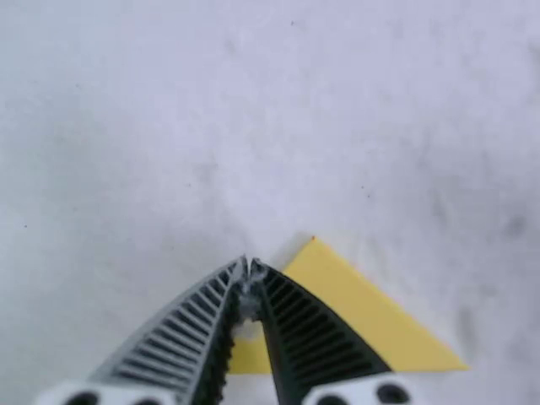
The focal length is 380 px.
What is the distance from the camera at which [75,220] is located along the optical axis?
166 millimetres

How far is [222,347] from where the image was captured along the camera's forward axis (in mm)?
96

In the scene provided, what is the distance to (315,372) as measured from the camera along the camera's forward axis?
0.277ft

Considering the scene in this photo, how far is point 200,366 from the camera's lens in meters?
0.09

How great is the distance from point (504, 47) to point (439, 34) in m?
0.02

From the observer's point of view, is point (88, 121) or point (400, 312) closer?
point (400, 312)

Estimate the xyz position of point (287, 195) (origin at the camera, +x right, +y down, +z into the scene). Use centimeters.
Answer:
(0.7, -0.3, 14.9)

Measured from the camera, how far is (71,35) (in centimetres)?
17.6

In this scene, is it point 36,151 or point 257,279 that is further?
point 36,151

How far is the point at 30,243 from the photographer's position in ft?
0.56

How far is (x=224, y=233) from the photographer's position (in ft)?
0.50

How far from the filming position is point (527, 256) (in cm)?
13.1

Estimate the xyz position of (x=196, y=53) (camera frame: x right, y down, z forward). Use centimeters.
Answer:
(-3.1, -6.3, 16.2)

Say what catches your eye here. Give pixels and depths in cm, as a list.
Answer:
- white table [253, 101]: 15.5 cm

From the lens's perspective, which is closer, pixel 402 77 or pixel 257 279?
pixel 257 279

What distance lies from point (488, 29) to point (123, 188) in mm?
156

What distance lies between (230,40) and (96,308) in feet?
0.41

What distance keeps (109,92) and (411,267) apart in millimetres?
145
